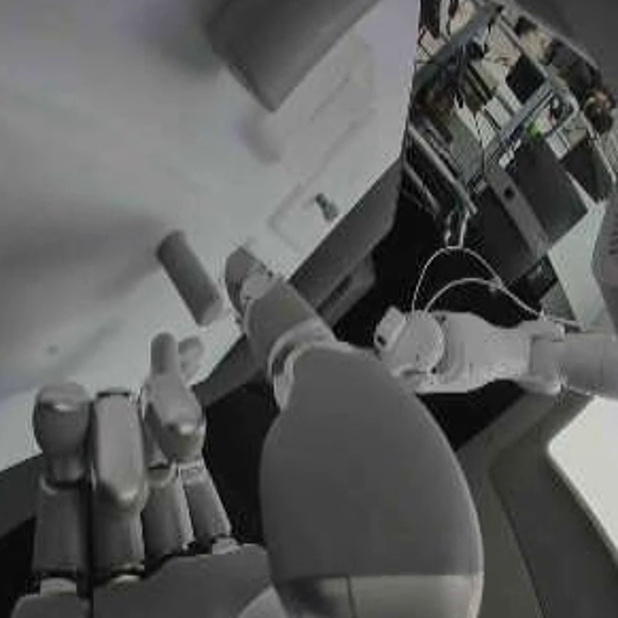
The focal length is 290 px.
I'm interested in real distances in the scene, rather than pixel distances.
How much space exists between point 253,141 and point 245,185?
2.7 cm

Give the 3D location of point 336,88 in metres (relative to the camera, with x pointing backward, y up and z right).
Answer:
(-0.163, 0.108, 0.022)

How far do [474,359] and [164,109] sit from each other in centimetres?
52.7

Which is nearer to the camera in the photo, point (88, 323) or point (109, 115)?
point (109, 115)

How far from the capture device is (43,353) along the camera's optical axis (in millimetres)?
99

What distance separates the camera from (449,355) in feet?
1.563

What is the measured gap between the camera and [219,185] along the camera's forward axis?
148mm

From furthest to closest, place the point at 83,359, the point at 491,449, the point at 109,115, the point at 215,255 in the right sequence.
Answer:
the point at 491,449 → the point at 215,255 → the point at 83,359 → the point at 109,115

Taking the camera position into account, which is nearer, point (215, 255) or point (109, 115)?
point (109, 115)

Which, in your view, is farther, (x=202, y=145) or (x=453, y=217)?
(x=453, y=217)

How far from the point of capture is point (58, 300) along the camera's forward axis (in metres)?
0.094

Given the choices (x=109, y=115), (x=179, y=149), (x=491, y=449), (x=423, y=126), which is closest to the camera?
(x=109, y=115)

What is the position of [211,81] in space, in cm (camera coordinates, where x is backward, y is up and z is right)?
(-10.0, 7.5, -3.4)

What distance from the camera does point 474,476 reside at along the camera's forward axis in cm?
244.0

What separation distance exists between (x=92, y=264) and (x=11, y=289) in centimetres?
3.7

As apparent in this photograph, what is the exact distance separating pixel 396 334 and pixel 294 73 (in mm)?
398

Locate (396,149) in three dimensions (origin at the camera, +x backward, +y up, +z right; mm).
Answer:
(-331, 154, 108)

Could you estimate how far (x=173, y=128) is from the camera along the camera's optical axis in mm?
100

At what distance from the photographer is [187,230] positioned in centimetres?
15.0

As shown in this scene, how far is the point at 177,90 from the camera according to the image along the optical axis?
90mm

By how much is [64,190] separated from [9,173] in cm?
2.1

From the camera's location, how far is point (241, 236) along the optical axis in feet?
0.678

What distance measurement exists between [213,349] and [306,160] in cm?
23.4
